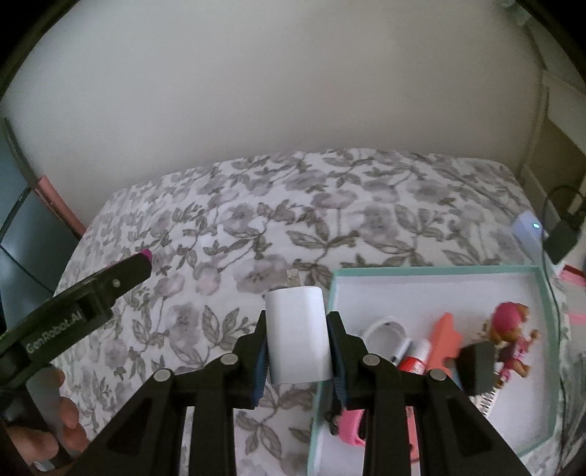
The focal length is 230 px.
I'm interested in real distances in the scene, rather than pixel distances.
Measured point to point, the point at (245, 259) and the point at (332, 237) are 12.2 cm apart.
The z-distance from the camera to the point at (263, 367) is 8.3 cm.
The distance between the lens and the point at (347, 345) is 8.7 cm.
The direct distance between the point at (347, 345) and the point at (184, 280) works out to 29.7 cm.
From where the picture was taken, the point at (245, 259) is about 30.8 cm away.
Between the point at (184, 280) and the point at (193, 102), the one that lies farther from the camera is the point at (193, 102).
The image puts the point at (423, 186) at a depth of 31.7 cm.
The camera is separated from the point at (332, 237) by 29.5 cm.
